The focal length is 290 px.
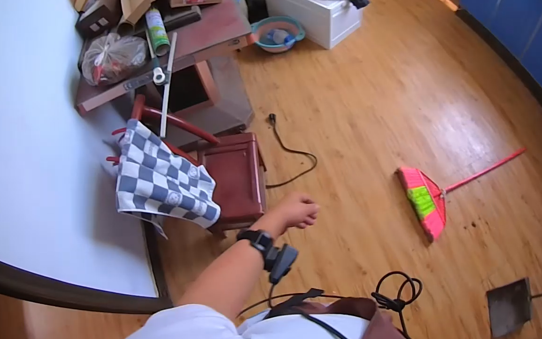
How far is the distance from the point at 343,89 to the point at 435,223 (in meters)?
0.923

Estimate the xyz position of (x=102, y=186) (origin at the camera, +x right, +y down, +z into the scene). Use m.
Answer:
(-0.701, 0.091, 1.056)

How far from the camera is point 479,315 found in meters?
0.958

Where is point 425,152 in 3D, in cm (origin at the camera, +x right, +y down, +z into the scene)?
(81.3, -6.9, 136.4)

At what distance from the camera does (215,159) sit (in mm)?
1213

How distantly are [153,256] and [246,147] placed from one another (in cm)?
68.2

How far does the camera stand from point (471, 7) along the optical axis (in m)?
1.509

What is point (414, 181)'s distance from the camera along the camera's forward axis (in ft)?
4.192

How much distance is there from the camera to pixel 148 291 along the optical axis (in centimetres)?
104.5

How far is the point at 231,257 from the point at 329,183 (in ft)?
3.402

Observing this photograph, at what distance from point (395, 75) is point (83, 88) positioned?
1.708 meters

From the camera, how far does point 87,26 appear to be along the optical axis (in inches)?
40.69

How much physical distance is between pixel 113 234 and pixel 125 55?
70.0cm

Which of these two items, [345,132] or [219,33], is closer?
[219,33]

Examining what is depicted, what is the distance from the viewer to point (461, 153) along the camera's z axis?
52.47 inches

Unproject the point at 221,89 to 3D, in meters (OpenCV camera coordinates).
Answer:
(-0.282, -0.435, 1.543)

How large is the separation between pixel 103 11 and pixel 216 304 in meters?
1.224

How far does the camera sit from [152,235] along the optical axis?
1.302 meters

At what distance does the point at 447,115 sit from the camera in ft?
4.743
